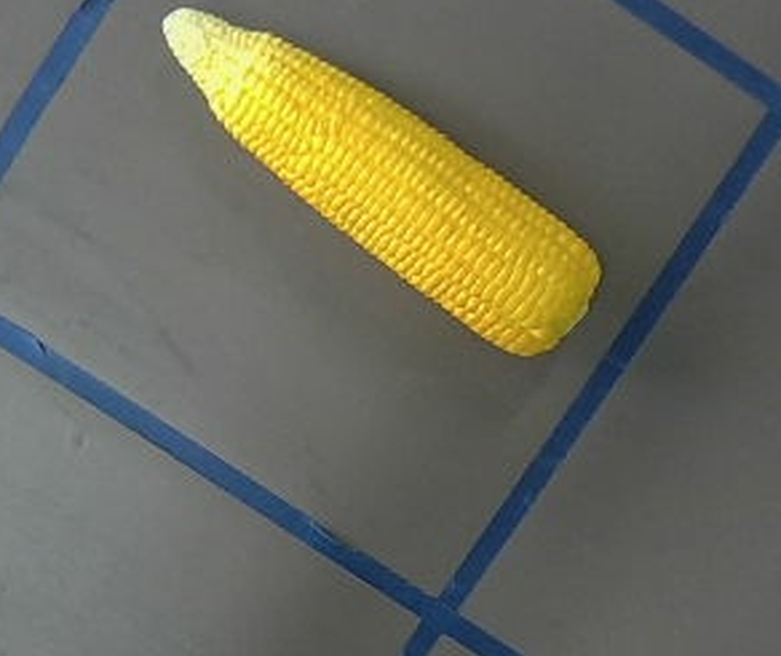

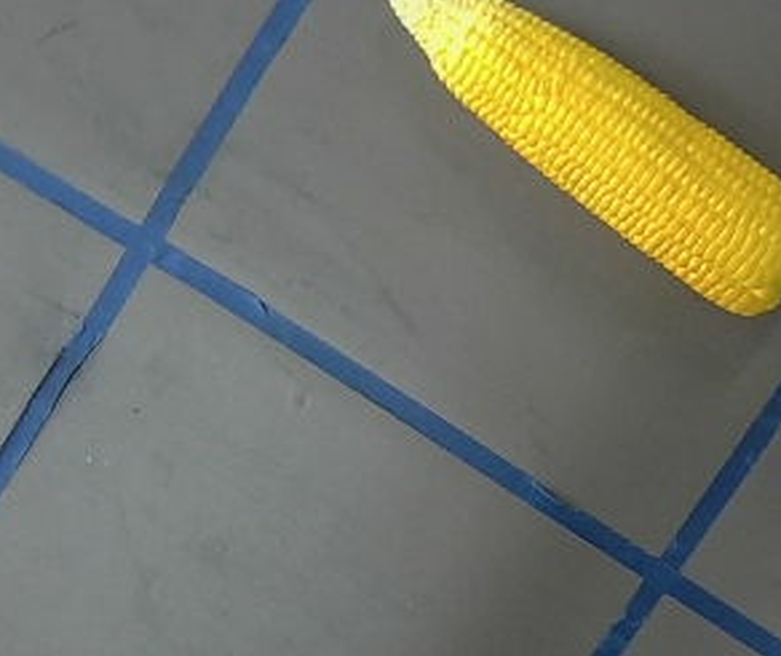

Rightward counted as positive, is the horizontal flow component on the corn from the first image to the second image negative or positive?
Positive
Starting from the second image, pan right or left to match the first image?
Right
